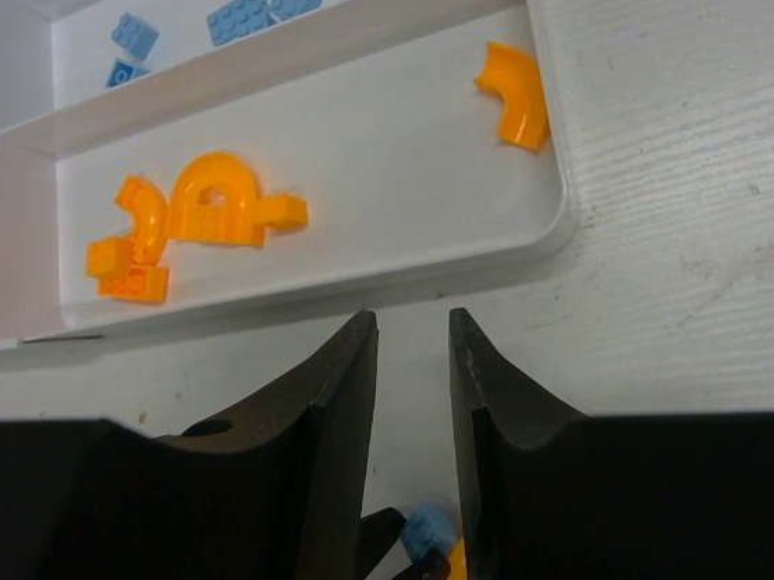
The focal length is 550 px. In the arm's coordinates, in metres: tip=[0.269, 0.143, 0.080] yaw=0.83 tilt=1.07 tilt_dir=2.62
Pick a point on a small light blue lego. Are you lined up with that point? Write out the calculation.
Small light blue lego: at (430, 530)
Where the gripper would land if lowered vertically: (479, 324)
Offset right in the picture ≈ -0.017 m
Offset up in the picture ≈ -0.071 m
Picture right, in the arm's axes = (cos(yaw), sin(yaw)) = (cos(0.83), sin(0.83)) = (0.675, 0.738)
Picture up, in the arm's axes = (-sin(yaw), cos(yaw)) = (-0.738, 0.675)
Move = offset right × picture right + offset up × picture up = -0.017 × (0.675, 0.738) + (-0.071) × (-0.738, 0.675) = (0.041, -0.060) m
New position = tip + move = (0.269, 0.143) + (0.041, -0.060) = (0.310, 0.083) m
Distance to move = √(0.041² + (-0.060)²) = 0.073 m
Lined up (within 0.02 m)? 0.073 ≥ 0.02, so no
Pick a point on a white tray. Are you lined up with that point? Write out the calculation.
White tray: at (352, 107)
Where the gripper would land if lowered vertically: (479, 324)
Offset right in the picture ≈ -0.049 m
Offset up in the picture ≈ 0.091 m
Picture right, in the arm's axes = (cos(yaw), sin(yaw)) = (cos(0.83), sin(0.83)) = (0.675, 0.738)
Picture up, in the arm's axes = (-sin(yaw), cos(yaw)) = (-0.738, 0.675)
Move = offset right × picture right + offset up × picture up = -0.049 × (0.675, 0.738) + 0.091 × (-0.738, 0.675) = (-0.100, 0.025) m
New position = tip + move = (0.269, 0.143) + (-0.100, 0.025) = (0.169, 0.168) m
Distance to move = √((-0.100)² + 0.025²) = 0.103 m
Lined up (within 0.02 m)? 0.103 ≥ 0.02, so no
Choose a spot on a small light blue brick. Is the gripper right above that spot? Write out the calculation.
Small light blue brick: at (132, 34)
Where the gripper would land if lowered vertically: (479, 324)
Offset right in the picture ≈ -0.163 m
Offset up in the picture ≈ 0.143 m
Picture right, in the arm's axes = (cos(yaw), sin(yaw)) = (cos(0.83), sin(0.83)) = (0.675, 0.738)
Picture up, in the arm's axes = (-sin(yaw), cos(yaw)) = (-0.738, 0.675)
Move = offset right × picture right + offset up × picture up = -0.163 × (0.675, 0.738) + 0.143 × (-0.738, 0.675) = (-0.216, -0.024) m
New position = tip + move = (0.269, 0.143) + (-0.216, -0.024) = (0.053, 0.119) m
Distance to move = √((-0.216)² + (-0.024)²) = 0.217 m
Lined up (within 0.02 m)? 0.217 ≥ 0.02, so no
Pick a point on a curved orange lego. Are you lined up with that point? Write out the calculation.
Curved orange lego: at (510, 73)
Where the gripper would land if lowered vertically: (479, 324)
Offset right in the picture ≈ 0.019 m
Offset up in the picture ≈ 0.090 m
Picture right, in the arm's axes = (cos(yaw), sin(yaw)) = (cos(0.83), sin(0.83)) = (0.675, 0.738)
Picture up, in the arm's axes = (-sin(yaw), cos(yaw)) = (-0.738, 0.675)
Move = offset right × picture right + offset up × picture up = 0.019 × (0.675, 0.738) + 0.090 × (-0.738, 0.675) = (-0.054, 0.075) m
New position = tip + move = (0.269, 0.143) + (-0.054, 0.075) = (0.215, 0.218) m
Distance to move = √((-0.054)² + 0.075²) = 0.092 m
Lined up (within 0.02 m)? 0.092 ≥ 0.02, so no
